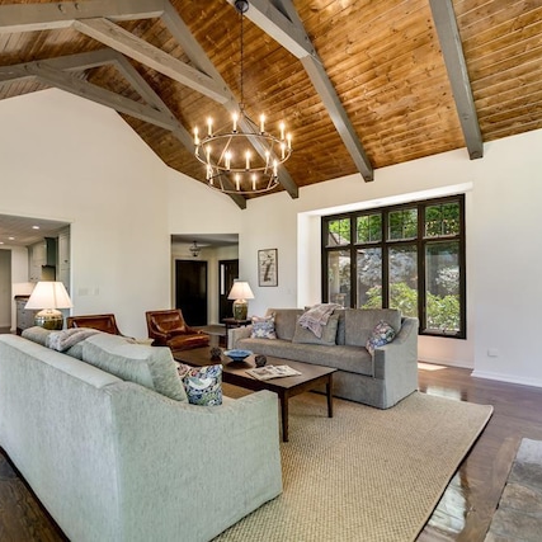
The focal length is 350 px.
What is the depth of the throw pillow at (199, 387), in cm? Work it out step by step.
Endpoints: (177, 370), (222, 370)
Physical size: about 24.2 cm
Apparent size = 222 - 177 = 45 px
Depth = focal length * physical size / apparent size = 350 * 24.2 / 45 = 188.2 cm
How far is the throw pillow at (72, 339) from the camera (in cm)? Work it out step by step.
Endpoints: (46, 339), (100, 331)
Physical size: about 35.4 cm
Apparent size = sqrt((100 - 46)^2 + (339 - 331)^2) = 55 px
Depth = focal length * physical size / apparent size = 350 * 35.4 / 55 = 225.3 cm
